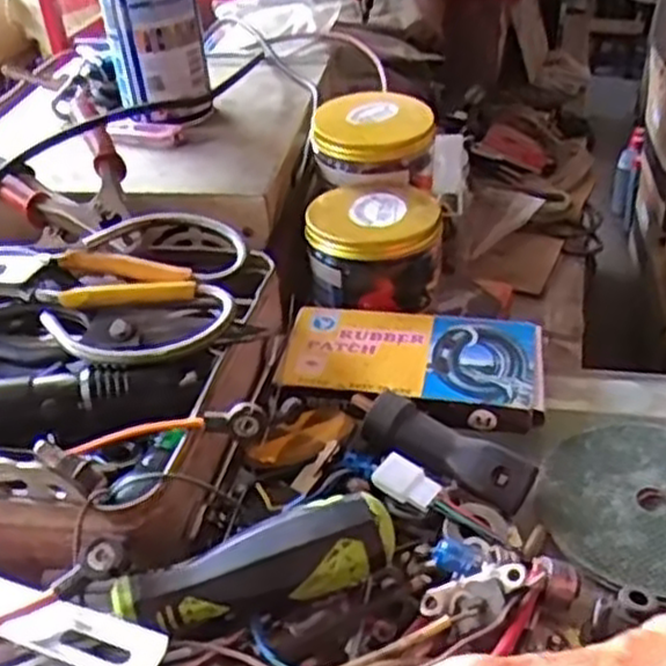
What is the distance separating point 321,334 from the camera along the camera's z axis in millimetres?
475

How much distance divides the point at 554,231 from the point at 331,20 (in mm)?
302

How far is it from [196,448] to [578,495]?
0.178 metres

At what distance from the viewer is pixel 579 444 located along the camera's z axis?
0.411m

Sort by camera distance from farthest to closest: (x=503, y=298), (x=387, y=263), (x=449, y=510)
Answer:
(x=503, y=298) → (x=387, y=263) → (x=449, y=510)

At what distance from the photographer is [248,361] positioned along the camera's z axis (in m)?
0.438

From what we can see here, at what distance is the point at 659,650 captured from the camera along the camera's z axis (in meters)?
0.202

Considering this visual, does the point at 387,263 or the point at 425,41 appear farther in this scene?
the point at 425,41

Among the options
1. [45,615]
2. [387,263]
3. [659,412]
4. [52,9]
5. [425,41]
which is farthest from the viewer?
[52,9]

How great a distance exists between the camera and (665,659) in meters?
0.197

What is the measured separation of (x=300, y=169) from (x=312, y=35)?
315 millimetres

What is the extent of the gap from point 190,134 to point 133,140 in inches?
1.60

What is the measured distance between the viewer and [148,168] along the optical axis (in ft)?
1.870

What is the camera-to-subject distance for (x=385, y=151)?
0.546 metres

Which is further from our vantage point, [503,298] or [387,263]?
[503,298]

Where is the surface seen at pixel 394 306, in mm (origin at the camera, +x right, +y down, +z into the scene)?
(37, -16, 502)

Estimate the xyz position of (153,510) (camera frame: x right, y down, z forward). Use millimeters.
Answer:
(-72, 71, 333)

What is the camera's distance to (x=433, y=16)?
95.7 cm

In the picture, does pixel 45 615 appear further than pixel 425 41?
No

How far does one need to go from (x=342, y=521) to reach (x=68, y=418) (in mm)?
141

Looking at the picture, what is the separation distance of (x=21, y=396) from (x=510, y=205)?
0.553 metres

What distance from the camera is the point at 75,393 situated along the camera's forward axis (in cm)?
37.5

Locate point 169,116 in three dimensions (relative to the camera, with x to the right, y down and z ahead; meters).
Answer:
(-0.117, -0.156, 0.601)
